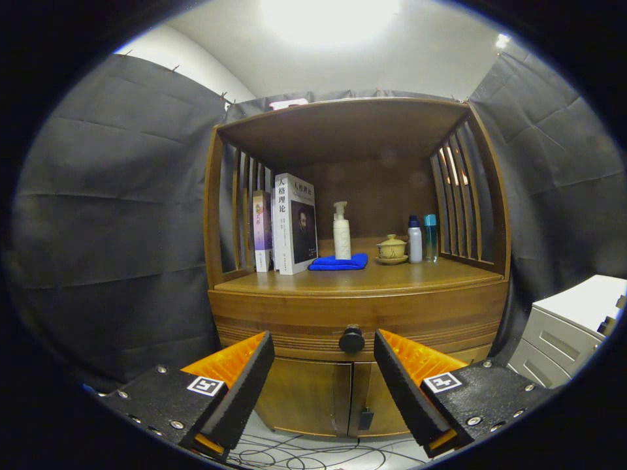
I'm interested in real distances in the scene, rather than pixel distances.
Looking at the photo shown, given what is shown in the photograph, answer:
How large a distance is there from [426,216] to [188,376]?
0.569 metres

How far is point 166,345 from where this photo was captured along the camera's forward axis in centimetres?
63.2

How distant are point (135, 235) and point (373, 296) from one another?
0.889 metres

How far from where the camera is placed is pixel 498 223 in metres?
0.259

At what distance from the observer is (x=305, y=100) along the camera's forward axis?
1.182 metres

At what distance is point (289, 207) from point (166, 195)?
0.710 m

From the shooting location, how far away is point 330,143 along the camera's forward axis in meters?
0.510

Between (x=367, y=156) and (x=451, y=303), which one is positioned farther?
(x=367, y=156)

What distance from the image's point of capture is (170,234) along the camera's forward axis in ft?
2.581

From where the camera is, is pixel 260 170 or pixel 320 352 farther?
pixel 260 170

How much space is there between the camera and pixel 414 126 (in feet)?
1.287

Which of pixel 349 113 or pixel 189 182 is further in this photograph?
pixel 189 182

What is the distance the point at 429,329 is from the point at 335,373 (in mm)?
162

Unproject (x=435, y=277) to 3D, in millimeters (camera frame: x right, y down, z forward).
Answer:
(204, 79, 308)

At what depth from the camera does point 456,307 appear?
24.3cm

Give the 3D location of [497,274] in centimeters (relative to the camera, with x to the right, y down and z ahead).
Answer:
(30.8, 7.2, 25.3)

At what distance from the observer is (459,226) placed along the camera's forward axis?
45.6 centimetres

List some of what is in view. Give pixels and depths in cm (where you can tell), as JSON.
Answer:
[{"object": "saucer", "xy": [392, 260], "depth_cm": 48.4}, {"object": "white pump bottle", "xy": [341, 232], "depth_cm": 53.4}, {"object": "countertop", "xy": [366, 277]}, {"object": "folded blue cloth", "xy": [340, 263], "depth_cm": 49.3}, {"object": "wooden cabinet", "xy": [353, 307], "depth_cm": 27.4}]
